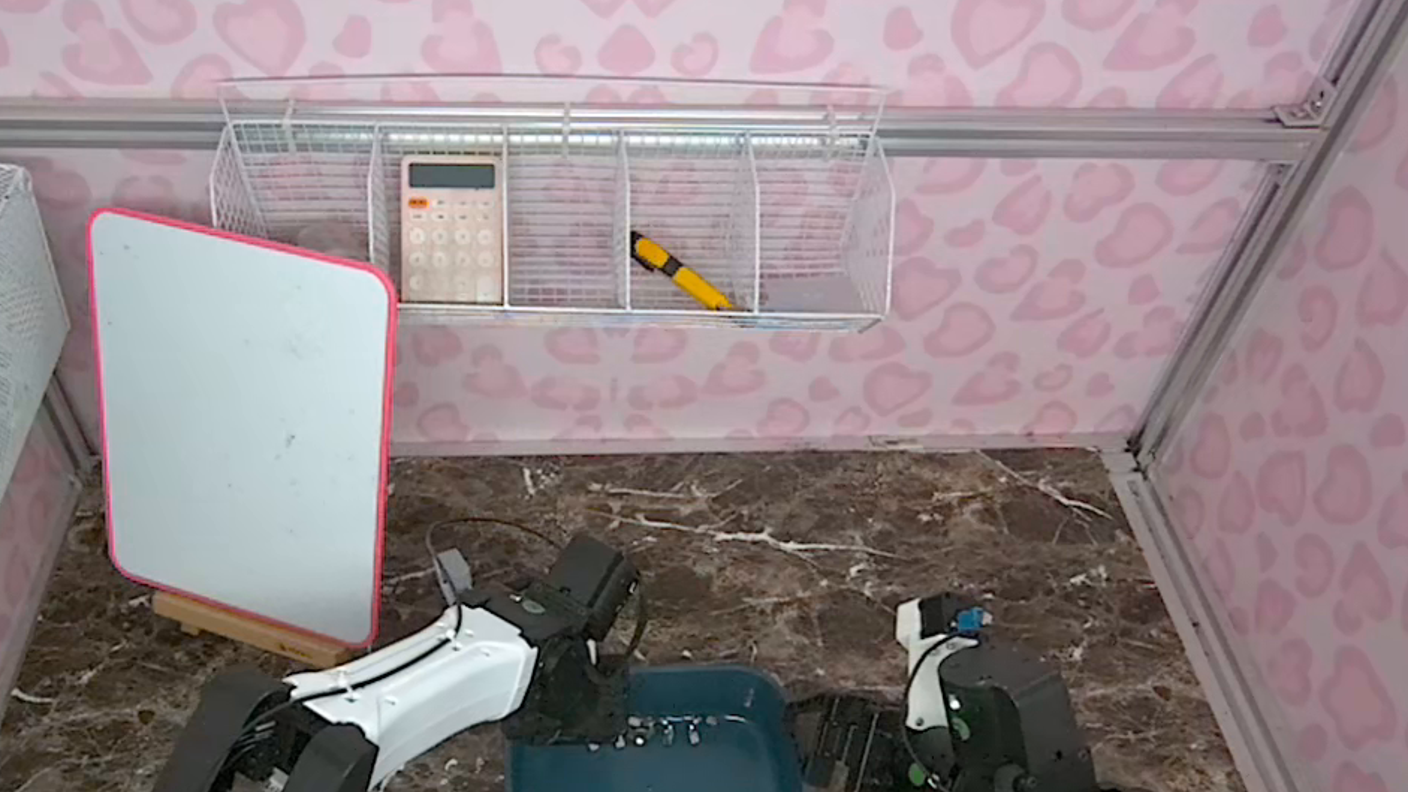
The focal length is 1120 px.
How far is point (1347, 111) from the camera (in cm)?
94.1
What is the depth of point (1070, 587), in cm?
111.1
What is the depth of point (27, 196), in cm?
91.2
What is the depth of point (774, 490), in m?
1.201
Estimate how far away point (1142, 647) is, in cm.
106.7
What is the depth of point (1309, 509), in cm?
103.3
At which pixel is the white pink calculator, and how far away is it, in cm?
(454, 204), 96.4 cm
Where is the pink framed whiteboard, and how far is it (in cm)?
(259, 406), 139.9 cm
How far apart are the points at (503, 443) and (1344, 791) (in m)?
0.872
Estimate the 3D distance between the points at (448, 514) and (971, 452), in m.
0.578
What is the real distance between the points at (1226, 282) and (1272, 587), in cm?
29.9
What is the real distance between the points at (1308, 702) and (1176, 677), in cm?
11.8
